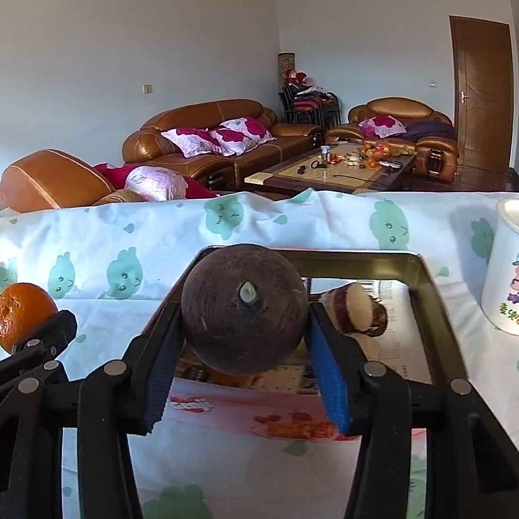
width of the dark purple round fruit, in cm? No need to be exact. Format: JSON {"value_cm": 5}
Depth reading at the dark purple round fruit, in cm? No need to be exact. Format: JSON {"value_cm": 10}
